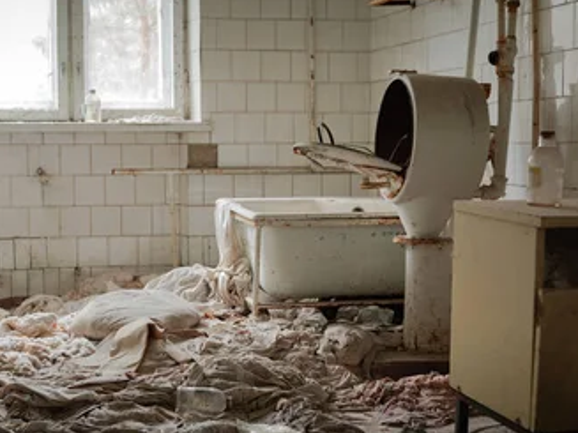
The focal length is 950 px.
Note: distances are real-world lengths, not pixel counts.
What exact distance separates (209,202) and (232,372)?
2.46 metres

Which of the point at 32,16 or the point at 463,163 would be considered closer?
the point at 463,163

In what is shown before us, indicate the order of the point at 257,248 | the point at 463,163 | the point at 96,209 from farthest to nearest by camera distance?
the point at 96,209
the point at 257,248
the point at 463,163

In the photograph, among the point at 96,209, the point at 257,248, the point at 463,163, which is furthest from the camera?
the point at 96,209

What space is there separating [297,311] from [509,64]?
61.2 inches

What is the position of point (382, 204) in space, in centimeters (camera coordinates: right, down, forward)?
(52, -7, 538)

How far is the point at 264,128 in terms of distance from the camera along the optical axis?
19.7 feet

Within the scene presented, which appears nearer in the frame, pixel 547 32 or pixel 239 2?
pixel 547 32

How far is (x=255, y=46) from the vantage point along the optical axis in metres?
5.95

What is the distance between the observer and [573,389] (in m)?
2.48

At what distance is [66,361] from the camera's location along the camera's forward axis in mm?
4099

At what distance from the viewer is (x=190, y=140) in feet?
19.4

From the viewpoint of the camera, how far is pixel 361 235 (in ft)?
15.4

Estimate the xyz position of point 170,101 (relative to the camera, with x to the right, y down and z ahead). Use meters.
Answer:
(-0.77, -0.74, 6.12)

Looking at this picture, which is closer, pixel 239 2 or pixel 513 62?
pixel 513 62

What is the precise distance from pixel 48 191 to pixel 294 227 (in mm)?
1864

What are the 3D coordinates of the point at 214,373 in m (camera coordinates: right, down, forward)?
(-0.28, 0.60, 3.60)

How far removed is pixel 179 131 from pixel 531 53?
2410mm

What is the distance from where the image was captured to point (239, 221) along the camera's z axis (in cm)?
515

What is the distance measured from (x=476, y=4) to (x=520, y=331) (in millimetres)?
2308

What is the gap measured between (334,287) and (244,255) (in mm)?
652

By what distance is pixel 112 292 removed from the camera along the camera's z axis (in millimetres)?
4972

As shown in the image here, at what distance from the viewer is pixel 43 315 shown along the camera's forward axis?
4861 mm
